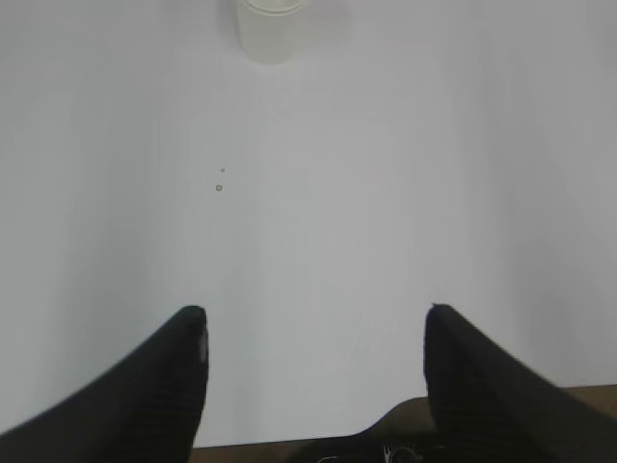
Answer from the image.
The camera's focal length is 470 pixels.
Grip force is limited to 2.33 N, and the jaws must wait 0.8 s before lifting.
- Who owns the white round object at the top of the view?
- The photo can't tell.
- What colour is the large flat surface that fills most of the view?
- It is a pale grey-white.
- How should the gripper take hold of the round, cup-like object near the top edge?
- Close the jaws gently around its sides, so it isn't crushed or knocked over.
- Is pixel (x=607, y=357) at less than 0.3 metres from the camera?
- No
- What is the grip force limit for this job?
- The grip force limit is 2.33 N.
